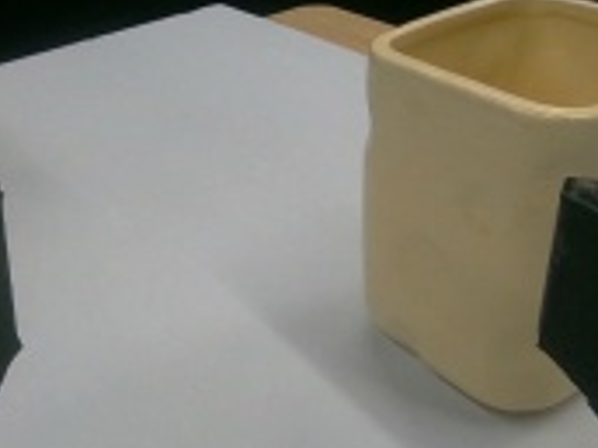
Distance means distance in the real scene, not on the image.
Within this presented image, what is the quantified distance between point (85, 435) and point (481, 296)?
137mm

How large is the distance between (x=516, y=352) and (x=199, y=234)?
167 millimetres

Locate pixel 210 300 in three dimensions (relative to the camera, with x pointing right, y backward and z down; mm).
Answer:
(-37, -310, 32)

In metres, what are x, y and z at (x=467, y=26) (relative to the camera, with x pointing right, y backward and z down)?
(0.056, -0.263, -0.067)

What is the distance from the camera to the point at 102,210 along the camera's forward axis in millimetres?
374

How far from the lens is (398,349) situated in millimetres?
282

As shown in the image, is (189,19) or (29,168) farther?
(189,19)

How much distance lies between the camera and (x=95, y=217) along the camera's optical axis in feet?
1.214

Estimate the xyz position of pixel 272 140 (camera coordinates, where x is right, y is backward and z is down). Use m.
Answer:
(-0.016, -0.435, -0.048)

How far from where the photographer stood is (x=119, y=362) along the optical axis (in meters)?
0.279

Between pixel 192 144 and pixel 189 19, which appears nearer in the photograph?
pixel 192 144

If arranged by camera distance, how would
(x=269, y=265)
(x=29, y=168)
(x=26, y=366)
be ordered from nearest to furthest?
(x=26, y=366)
(x=269, y=265)
(x=29, y=168)

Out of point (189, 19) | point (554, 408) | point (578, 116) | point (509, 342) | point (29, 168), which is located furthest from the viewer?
point (189, 19)

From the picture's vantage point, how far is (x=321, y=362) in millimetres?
277

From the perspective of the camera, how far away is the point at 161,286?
1.050 feet

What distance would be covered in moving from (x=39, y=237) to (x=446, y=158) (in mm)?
216

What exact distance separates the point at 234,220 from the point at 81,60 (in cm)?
26.4

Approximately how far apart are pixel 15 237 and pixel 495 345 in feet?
0.767

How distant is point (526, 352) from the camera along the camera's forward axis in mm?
233

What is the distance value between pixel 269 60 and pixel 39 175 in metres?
0.201

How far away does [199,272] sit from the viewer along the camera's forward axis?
32.8 cm

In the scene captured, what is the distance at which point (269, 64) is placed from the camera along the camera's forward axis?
1.762 feet

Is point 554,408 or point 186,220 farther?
point 186,220
